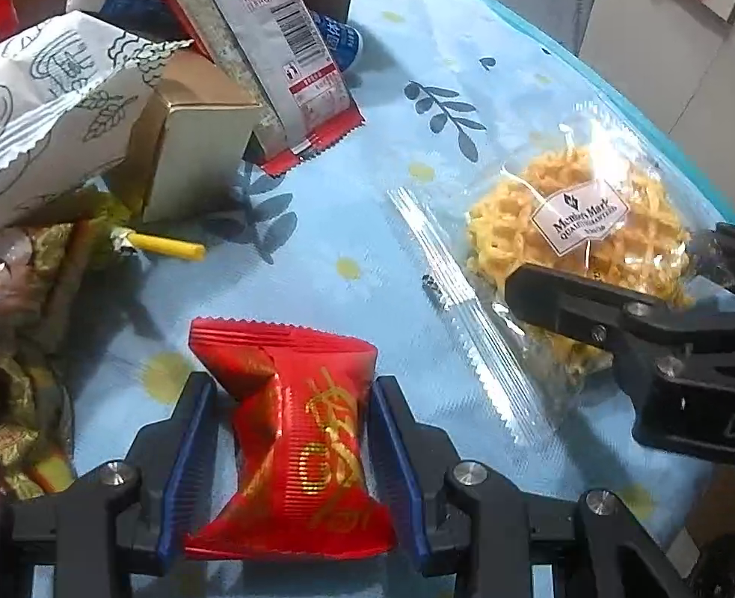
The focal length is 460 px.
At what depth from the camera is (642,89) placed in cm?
122.3

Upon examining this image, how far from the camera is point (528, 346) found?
15.4 cm

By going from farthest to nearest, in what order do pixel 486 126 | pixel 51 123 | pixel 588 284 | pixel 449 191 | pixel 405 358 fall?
pixel 486 126 > pixel 449 191 > pixel 405 358 > pixel 588 284 > pixel 51 123

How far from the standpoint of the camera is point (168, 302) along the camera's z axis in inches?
5.26

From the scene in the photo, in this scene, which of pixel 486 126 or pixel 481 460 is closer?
pixel 481 460

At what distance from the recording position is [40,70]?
80 millimetres

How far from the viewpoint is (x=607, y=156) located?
16.8cm

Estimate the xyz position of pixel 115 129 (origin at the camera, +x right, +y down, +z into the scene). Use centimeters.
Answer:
(-6.3, -4.3, 9.7)

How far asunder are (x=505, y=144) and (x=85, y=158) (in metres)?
0.198

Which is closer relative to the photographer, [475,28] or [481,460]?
[481,460]

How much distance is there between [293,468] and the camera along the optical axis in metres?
0.086

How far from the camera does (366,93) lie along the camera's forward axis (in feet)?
0.728

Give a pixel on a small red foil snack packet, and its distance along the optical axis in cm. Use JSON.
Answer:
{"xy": [295, 433], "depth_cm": 8.9}

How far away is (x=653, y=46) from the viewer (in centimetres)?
113.0

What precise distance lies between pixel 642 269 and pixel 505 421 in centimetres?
7.4

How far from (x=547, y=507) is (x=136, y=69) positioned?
0.442ft

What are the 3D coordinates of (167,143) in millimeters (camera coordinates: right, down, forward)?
(-57, -45, 119)

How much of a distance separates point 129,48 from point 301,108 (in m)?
0.090
